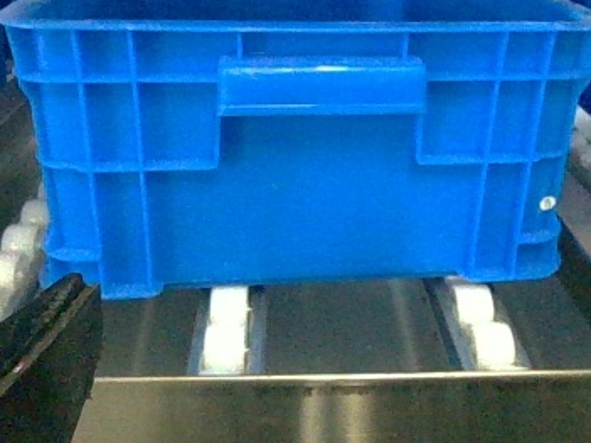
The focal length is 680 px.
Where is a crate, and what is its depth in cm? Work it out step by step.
Position in the image: (315, 147)
Edge pixels: (32, 110), (587, 84)
Span in the image = √((587 − 32)² + (110 − 84)²) = 556 px
Actual span ≈ 29.3 cm
Depth = focal length × actual span ÷ span in the image = 680 × 29.3 ÷ 556 = 35.8 cm
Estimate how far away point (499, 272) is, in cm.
40.8
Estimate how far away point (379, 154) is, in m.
0.368
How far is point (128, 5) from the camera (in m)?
0.639
